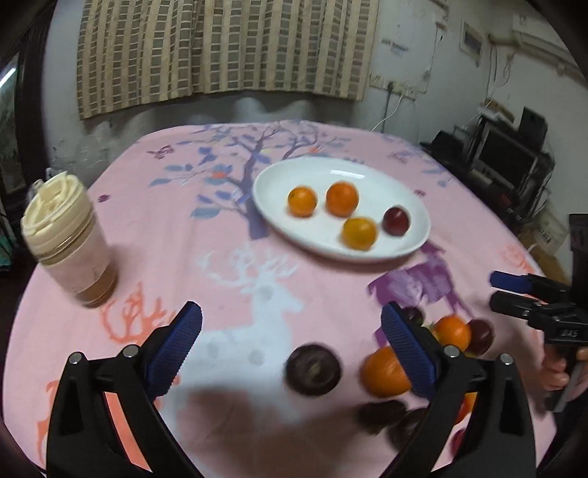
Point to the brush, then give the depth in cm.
I can't tell, because I don't see any brush.

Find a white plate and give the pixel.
(401, 191)

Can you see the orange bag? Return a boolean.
false

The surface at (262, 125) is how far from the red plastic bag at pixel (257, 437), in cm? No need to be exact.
I don't see the red plastic bag anywhere in the frame.

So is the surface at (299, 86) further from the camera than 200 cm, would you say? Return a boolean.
false

